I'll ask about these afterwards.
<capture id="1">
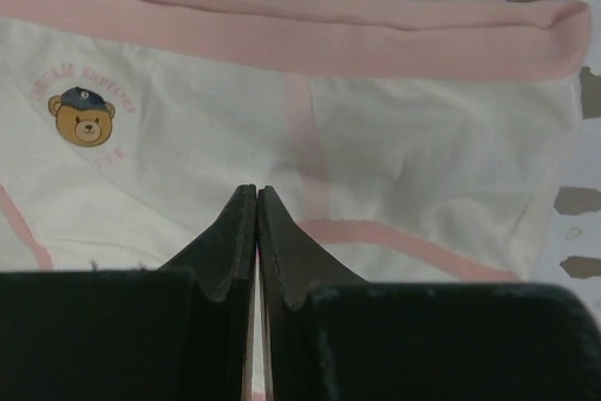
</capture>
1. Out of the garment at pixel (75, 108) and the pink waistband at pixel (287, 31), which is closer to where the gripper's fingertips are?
pink waistband
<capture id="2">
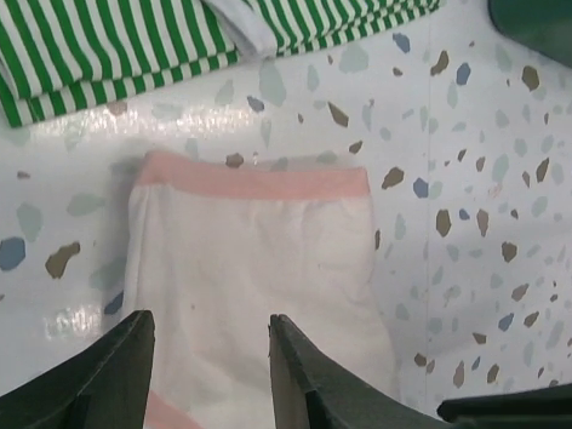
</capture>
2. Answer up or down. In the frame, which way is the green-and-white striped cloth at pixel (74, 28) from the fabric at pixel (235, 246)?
up
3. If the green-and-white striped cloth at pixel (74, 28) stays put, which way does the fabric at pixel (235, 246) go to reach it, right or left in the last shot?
left
